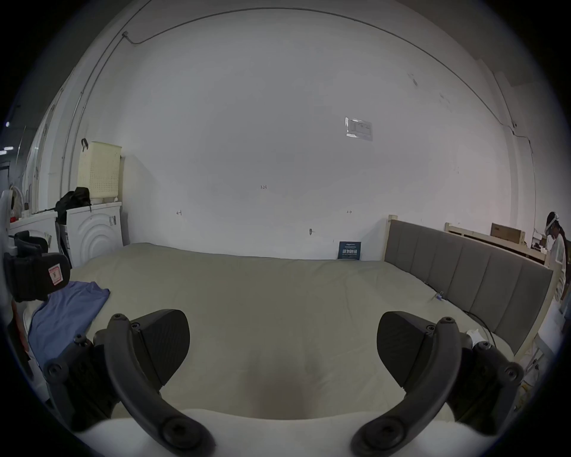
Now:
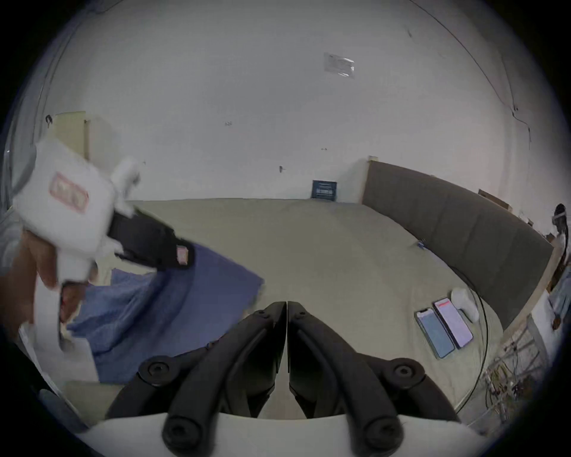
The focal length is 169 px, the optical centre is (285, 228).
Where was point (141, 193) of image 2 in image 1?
[177, 242]
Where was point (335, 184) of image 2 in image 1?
[359, 243]
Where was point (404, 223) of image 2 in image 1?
[424, 277]
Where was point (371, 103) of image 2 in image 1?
[388, 164]
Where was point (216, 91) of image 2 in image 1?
[252, 155]
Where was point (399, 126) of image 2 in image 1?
[414, 181]
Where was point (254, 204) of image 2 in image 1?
[288, 265]
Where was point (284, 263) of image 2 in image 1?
[326, 323]
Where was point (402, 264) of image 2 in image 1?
[423, 316]
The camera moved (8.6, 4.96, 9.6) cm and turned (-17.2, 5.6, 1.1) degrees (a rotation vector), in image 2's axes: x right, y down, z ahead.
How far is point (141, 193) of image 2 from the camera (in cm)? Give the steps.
Match in image 1: (177, 242)
Lens distortion: too large to triangulate
Depth ≈ 90.5 cm
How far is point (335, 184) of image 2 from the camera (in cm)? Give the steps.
Match in image 1: (359, 243)
Lens distortion: small
Corrected for the turn = (359, 243) rotated by (17.2, -5.6, -1.1) degrees = (341, 191)
Disparity in y = 191 - 184 = 7 px, too small to triangulate
Depth ≈ 110.2 cm
